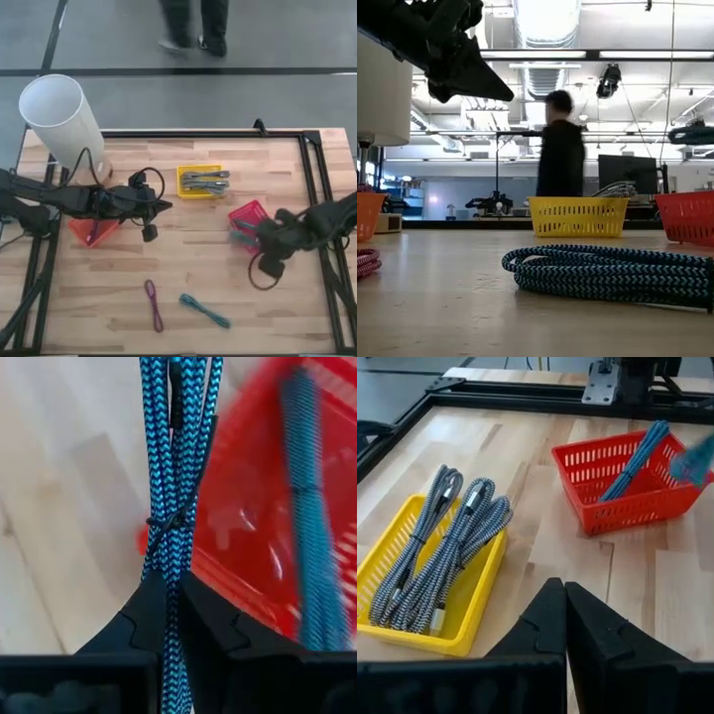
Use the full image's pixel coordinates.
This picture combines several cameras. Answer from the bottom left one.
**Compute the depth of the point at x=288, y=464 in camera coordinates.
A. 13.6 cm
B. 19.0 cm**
B

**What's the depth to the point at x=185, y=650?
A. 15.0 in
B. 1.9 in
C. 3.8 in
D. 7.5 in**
C

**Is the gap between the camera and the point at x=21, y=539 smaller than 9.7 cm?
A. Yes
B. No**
B

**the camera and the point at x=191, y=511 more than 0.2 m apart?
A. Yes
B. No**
B

